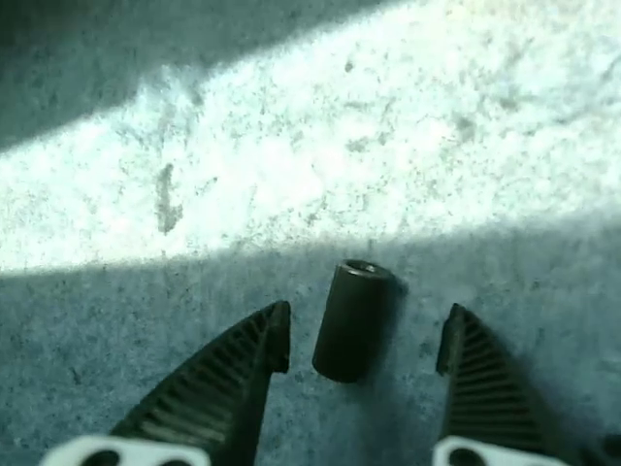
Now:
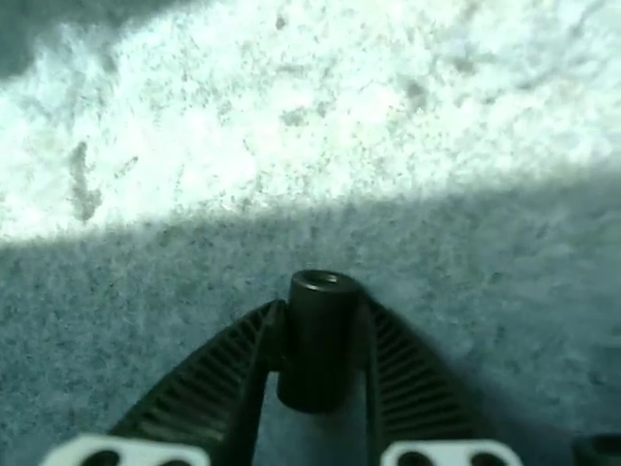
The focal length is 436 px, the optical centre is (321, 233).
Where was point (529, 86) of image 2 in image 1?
[565, 121]
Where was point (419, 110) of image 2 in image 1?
[469, 140]
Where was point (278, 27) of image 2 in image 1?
[347, 70]
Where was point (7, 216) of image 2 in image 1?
[97, 227]
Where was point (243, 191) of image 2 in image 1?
[309, 208]
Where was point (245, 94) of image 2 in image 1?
[315, 125]
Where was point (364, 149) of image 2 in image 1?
[418, 172]
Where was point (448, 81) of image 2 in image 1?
[494, 116]
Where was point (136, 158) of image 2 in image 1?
[215, 178]
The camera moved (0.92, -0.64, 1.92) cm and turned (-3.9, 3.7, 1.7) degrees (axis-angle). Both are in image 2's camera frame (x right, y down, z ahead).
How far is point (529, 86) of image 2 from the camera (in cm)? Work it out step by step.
Match in image 1: (565, 121)
Lens distortion: small
Corrected for the turn = (565, 121) rotated by (3.9, -3.7, -1.7) degrees = (530, 86)
Shift in x = 530 − 529 = 1 px, too small to triangulate
Estimated depth ≈ 10.0 cm
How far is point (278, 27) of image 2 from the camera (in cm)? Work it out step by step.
Match in image 1: (347, 70)
Lens distortion: small
Corrected for the turn = (347, 70) rotated by (3.9, -3.7, -1.7) degrees = (314, 35)
Shift in x = 314 − 278 = 36 px
Pixels from centre = 314 − 321 = -7 px
Depth = (focal length × move right − pixels from centre × move ahead) / shift = (436 × 0.92 − (-7) × 1.92) / 36 = (401.12 − (-13.44)) / 36 = 414.56 / 36 = 11.5 cm
